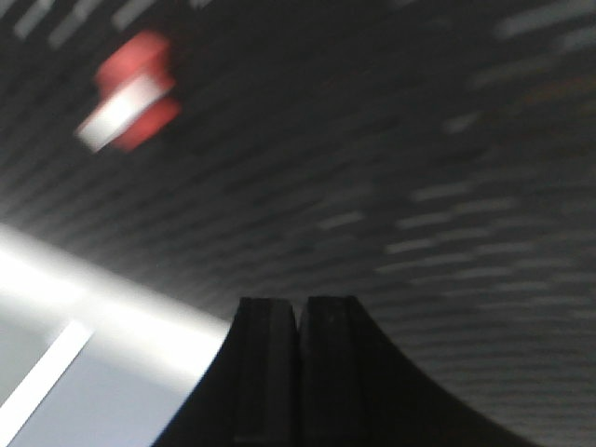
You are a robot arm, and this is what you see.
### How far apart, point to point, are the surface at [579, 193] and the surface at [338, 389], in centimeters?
It's about 12.6 centimetres.

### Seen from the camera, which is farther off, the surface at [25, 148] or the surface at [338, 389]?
The surface at [25, 148] is farther.

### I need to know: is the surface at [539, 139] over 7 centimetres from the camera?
Yes

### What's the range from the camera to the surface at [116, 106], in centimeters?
About 18.3 centimetres.

